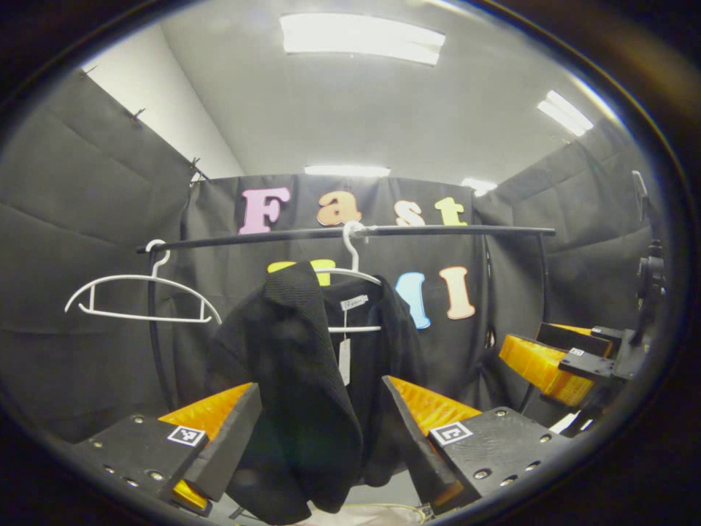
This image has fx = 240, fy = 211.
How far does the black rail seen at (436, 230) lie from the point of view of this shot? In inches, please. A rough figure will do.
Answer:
16 inches
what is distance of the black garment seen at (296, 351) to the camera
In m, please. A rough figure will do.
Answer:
0.24 meters
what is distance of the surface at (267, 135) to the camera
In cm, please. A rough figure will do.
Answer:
234 centimeters
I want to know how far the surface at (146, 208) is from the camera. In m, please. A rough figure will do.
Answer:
0.80 meters
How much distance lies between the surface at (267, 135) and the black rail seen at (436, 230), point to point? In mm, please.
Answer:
2823 millimeters
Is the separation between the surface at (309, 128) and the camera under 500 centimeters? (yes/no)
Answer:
yes
